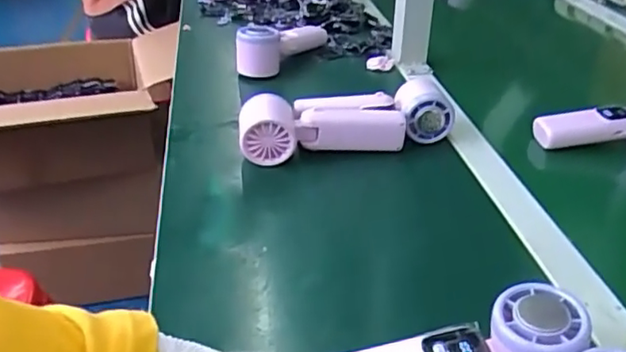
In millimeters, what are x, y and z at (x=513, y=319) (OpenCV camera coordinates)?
(121, 86, 359)

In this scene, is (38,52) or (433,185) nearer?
(433,185)

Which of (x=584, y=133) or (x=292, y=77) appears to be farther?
(x=292, y=77)

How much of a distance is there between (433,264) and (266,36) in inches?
14.55

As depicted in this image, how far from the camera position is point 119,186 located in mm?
1350

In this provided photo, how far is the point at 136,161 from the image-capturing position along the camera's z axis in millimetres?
1266

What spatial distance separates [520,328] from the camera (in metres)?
0.351

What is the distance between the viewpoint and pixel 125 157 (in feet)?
4.135

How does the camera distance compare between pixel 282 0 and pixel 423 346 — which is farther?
pixel 282 0

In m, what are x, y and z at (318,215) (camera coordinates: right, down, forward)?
(0.006, 0.038, 0.584)

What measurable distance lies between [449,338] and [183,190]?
0.310 m

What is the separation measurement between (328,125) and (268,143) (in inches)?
2.48

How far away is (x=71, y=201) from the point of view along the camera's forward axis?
4.599ft

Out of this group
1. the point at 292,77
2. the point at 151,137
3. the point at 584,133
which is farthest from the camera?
the point at 151,137

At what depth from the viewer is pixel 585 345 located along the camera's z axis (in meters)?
0.338

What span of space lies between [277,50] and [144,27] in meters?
0.873

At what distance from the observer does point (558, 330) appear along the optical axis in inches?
13.43

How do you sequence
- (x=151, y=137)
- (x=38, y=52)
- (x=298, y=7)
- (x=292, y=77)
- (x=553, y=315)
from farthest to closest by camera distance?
(x=38, y=52)
(x=151, y=137)
(x=298, y=7)
(x=292, y=77)
(x=553, y=315)

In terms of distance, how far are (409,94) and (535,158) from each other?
159 millimetres

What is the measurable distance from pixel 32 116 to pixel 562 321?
958 mm

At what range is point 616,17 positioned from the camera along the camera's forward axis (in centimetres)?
110.5

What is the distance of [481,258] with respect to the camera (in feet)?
1.842

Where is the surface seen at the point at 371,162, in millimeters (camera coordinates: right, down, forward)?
(62, -15, 626)
